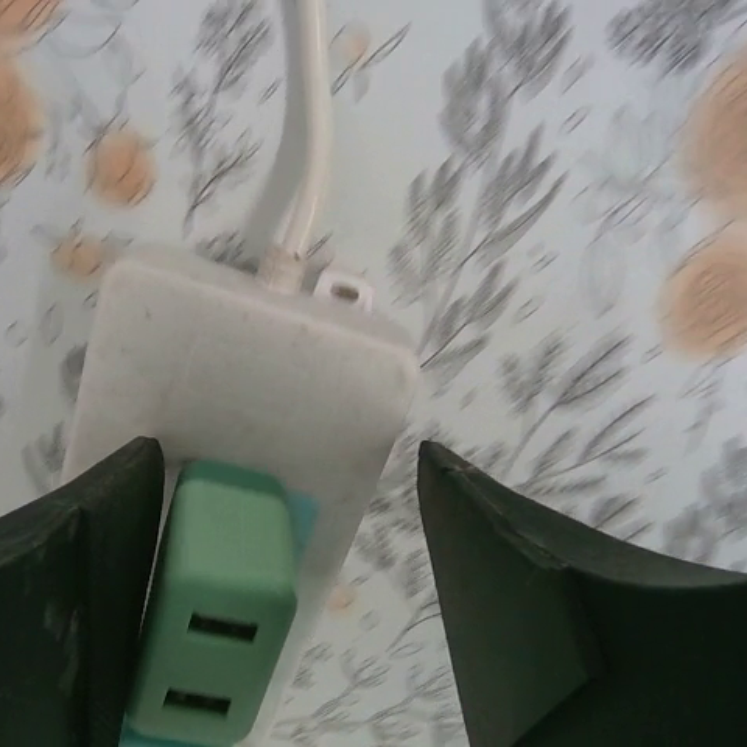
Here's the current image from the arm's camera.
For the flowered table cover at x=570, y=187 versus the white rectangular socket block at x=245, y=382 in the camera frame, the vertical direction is up.
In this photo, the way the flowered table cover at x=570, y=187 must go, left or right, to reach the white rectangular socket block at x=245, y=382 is left.
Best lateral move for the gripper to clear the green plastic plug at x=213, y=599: right.
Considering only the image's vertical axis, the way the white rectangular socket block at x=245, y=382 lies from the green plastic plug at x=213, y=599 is up.
